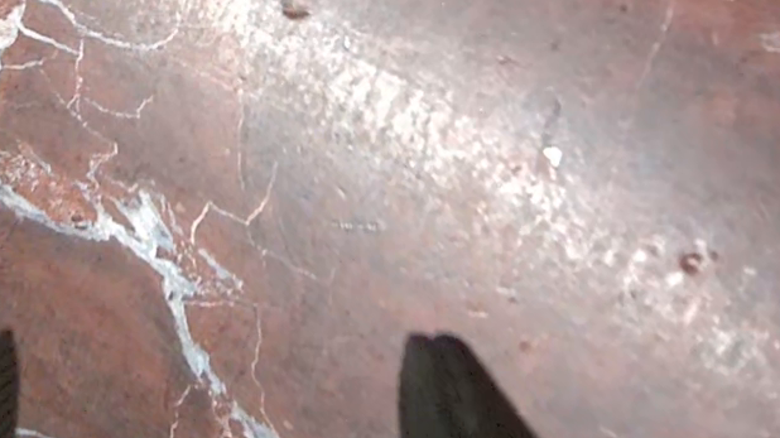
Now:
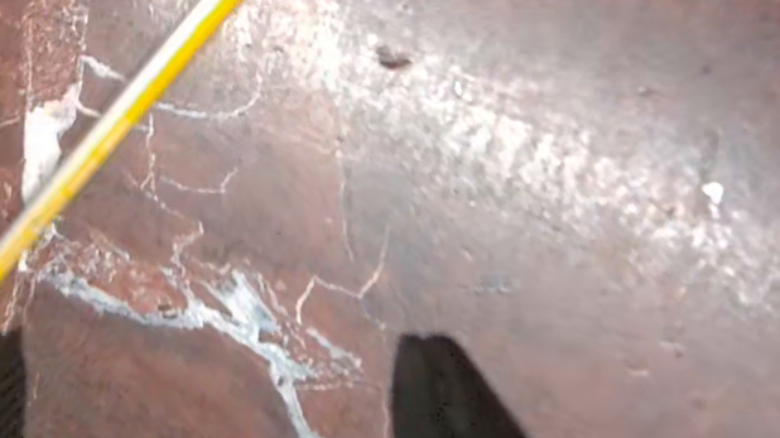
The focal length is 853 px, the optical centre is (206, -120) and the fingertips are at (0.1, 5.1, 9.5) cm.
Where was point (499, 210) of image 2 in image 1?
[372, 155]
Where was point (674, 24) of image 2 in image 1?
[533, 2]
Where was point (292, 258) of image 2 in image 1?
[192, 183]
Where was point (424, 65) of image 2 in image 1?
[320, 17]
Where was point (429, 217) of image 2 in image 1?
[312, 157]
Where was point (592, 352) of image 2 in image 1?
[440, 292]
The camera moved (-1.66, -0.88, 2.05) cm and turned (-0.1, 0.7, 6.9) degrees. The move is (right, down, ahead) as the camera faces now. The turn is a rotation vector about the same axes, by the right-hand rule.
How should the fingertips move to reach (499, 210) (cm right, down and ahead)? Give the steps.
In image 1: (372, 155)
Lens distortion: small
Corrected for the turn = (372, 155) rotated by (0.1, -0.7, -6.9) degrees = (393, 131)
Parallax in x = 393 - 499 = -106 px
Pixels from centre = 393 - 206 = 187 px
Depth = (focal length * move right - pixels from centre * move ahead) / parallax = (853 * (-1.66) - 187 * 2.05) / (-106) = (-1415.98 - 383.35) / (-106) = -1799.33 / (-106) = 17.0 cm
Right of the camera ≈ 5.9 cm
Down from the camera ≈ 6.1 cm
Offset = (right, down, depth) - fingertips = (5.9, 6.1, 17.0) - (0.1, 5.1, 9.5) = (5.8, 1.0, 7.5) cm
Would closing now pinch that exact spot? no
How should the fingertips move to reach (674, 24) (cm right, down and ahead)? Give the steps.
In image 1: (533, 2)
Lens distortion: small
Corrected for the turn = (533, 2) rotated by (0.1, -0.7, -6.9) degrees = (533, -39)
Parallax in x = 533 - 674 = -141 px
Pixels from centre = 533 - 206 = 327 px
Depth = (focal length * move right - pixels from centre * move ahead) / parallax = (853 * (-1.66) - 327 * 2.05) / (-141) = (-1415.98 - 670.35) / (-141) = -2086.33 / (-141) = 14.8 cm
Right of the camera ≈ 8.2 cm
Down from the camera ≈ 2.3 cm
Offset = (right, down, depth) - fingertips = (8.2, 2.3, 14.8) - (0.1, 5.1, 9.5) = (8.1, -2.8, 5.3) cm
Would closing now pinch that exact spot? no
